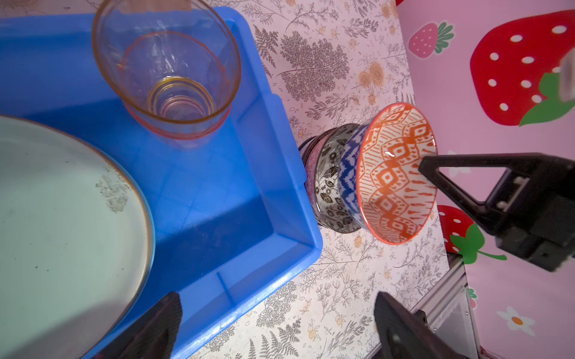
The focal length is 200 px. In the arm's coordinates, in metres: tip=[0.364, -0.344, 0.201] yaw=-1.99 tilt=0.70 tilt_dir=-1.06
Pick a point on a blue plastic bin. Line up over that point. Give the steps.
Blue plastic bin: at (238, 237)
Going straight down, the gripper lands at: (213, 241)
Offset right in the picture ≈ 0.032 m
Offset up in the picture ≈ 0.003 m
Picture right, in the arm's axes = (cos(yaw), sin(yaw)) = (cos(-1.99), sin(-1.99)) = (-0.407, -0.913)
Picture up, in the arm's axes = (-sin(yaw), cos(yaw)) = (0.913, -0.407)
Move = offset right × picture right + offset up × picture up = 0.032 × (-0.407, -0.913) + 0.003 × (0.913, -0.407) = (-0.010, -0.030) m
New position = tip + move = (0.364, -0.344) + (-0.010, -0.030) = (0.354, -0.374) m
Length of the move = √((-0.010)² + (-0.030)²) = 0.032 m
Lined up to begin with (within 0.02 m)? 0.032 ≥ 0.02, so no
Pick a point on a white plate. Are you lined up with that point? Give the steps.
White plate: at (76, 229)
Going straight down, the gripper lands at: (213, 241)
Offset right in the picture ≈ -0.122 m
Offset up in the picture ≈ 0.024 m
Picture right, in the arm's axes = (cos(yaw), sin(yaw)) = (cos(-1.99), sin(-1.99)) = (-0.407, -0.913)
Picture up, in the arm's axes = (-sin(yaw), cos(yaw)) = (0.913, -0.407)
Move = offset right × picture right + offset up × picture up = -0.122 × (-0.407, -0.913) + 0.024 × (0.913, -0.407) = (0.072, 0.102) m
New position = tip + move = (0.364, -0.344) + (0.072, 0.102) = (0.436, -0.242) m
Length of the move = √(0.072² + 0.102²) = 0.125 m
Lined up (within 0.02 m)? 0.125 ≥ 0.02, so no
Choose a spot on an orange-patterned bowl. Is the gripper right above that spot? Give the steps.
Orange-patterned bowl: at (396, 193)
Going straight down, the gripper lands at: (213, 241)
Offset right in the picture ≈ 0.177 m
Offset up in the picture ≈ 0.054 m
Picture right, in the arm's axes = (cos(yaw), sin(yaw)) = (cos(-1.99), sin(-1.99)) = (-0.407, -0.913)
Picture up, in the arm's axes = (-sin(yaw), cos(yaw)) = (0.913, -0.407)
Move = offset right × picture right + offset up × picture up = 0.177 × (-0.407, -0.913) + 0.054 × (0.913, -0.407) = (-0.023, -0.184) m
New position = tip + move = (0.364, -0.344) + (-0.023, -0.184) = (0.341, -0.528) m
Length of the move = √((-0.023)² + (-0.184)²) = 0.185 m
Lined up (within 0.02 m)? 0.185 ≥ 0.02, so no
